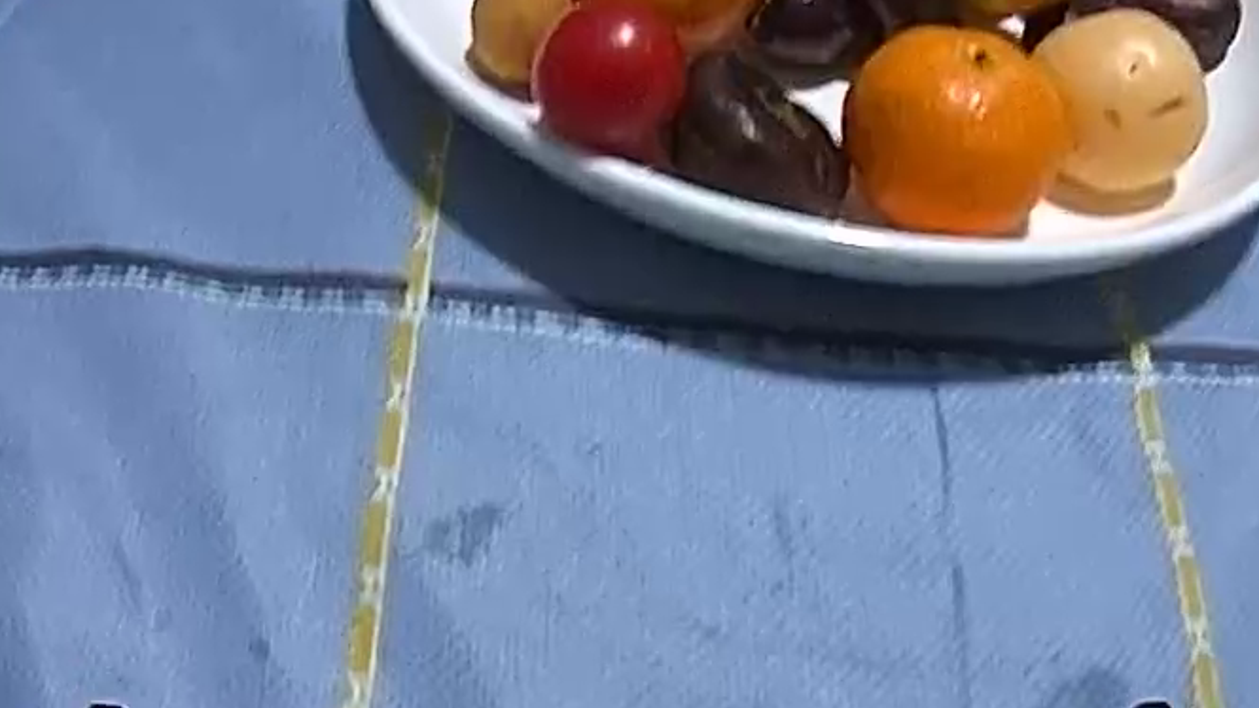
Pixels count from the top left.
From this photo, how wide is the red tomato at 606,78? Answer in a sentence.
The breadth of the red tomato at 606,78 is about 2.7 centimeters.
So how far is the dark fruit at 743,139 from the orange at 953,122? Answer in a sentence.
The direct distance between the dark fruit at 743,139 and the orange at 953,122 works out to 4.3 centimeters.
